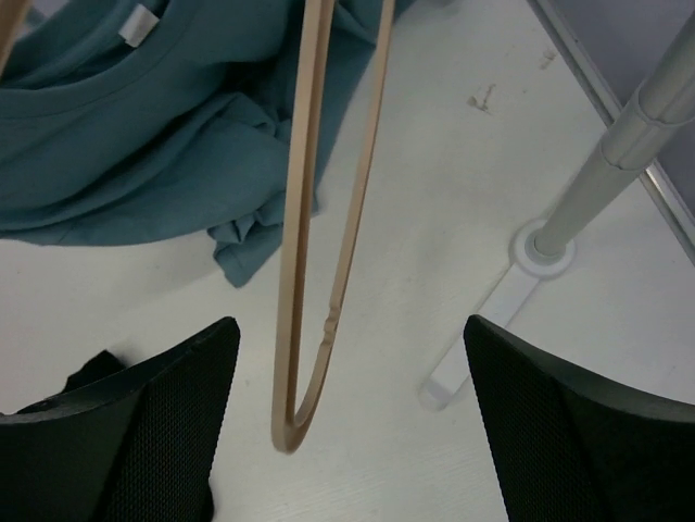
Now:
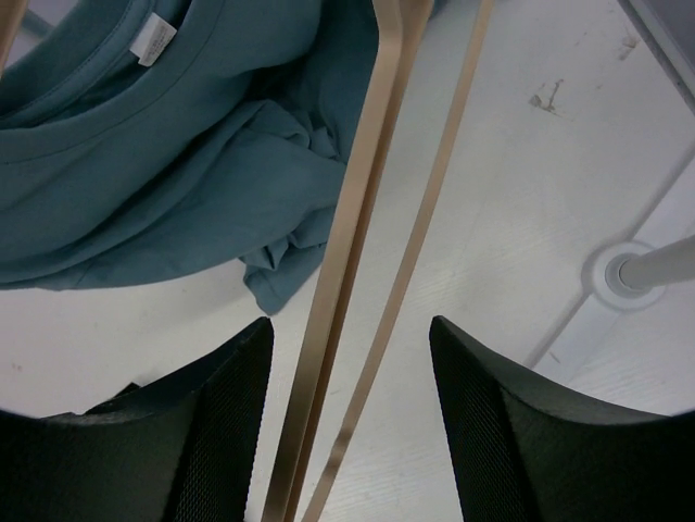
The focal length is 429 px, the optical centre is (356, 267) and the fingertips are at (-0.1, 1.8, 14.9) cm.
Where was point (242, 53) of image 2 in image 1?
[216, 46]
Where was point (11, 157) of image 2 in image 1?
[16, 113]
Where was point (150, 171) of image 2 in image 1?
[132, 144]
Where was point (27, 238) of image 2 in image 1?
[20, 192]
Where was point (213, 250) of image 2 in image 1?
[185, 221]
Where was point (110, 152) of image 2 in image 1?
[98, 120]
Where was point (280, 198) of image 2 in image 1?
[247, 178]
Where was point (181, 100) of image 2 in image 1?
[162, 81]
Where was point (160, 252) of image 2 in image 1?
[137, 219]
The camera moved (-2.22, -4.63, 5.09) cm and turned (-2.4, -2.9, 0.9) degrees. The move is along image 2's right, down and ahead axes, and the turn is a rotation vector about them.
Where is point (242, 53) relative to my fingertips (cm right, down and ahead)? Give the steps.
Match in image 1: (216, 46)
Lens distortion: small
Corrected for the turn = (216, 46) rotated by (2.4, 2.9, -0.9) degrees = (233, 28)
Disparity in y = 28 − 53 = -25 px
Pixels from centre = 28 − 267 = -239 px
Depth = (focal length × move down − pixels from centre × move ahead) ÷ disparity = (429 × (-4.63) − (-239) × 5.09) ÷ (-25) = (-1986.27 − (-1216.51)) ÷ (-25) = -769.76 ÷ (-25) = 30.8 cm
Right of the camera = (x − centre x) × depth ÷ focal length = (242 − 356) × 30.8 ÷ 429 = -8.2 cm
Down from the camera = (y − centre y) × depth ÷ focal length = (53 − 267) × 30.8 ÷ 429 = -15.4 cm
From the fingertips = (right, down, depth) − fingertips = (-8.2, -15.4, 30.8) − (-0.1, 1.8, 14.9) = (-8.1, -17.2, 15.9) cm
Between the fingers? no
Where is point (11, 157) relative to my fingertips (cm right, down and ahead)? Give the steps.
Match in image 1: (16, 113)
Lens distortion: small
Corrected for the turn = (16, 113) rotated by (2.4, 2.9, -0.9) degrees = (43, 104)
Disparity in y = 104 − 157 = -53 px
Pixels from centre = 104 − 267 = -163 px
Depth = (focal length × move down − pixels from centre × move ahead) ÷ disparity = (429 × (-4.63) − (-163) × 5.09) ÷ (-53) = (-1986.27 − (-829.67)) ÷ (-53) = -1156.6 ÷ (-53) = 21.8 cm
Right of the camera ≈ -17.8 cm
Down from the camera ≈ -5.7 cm
From the fingertips = (right, down, depth) − fingertips = (-17.8, -5.7, 21.8) − (-0.1, 1.8, 14.9) = (-17.7, -7.5, 6.9) cm
Between the fingers? no
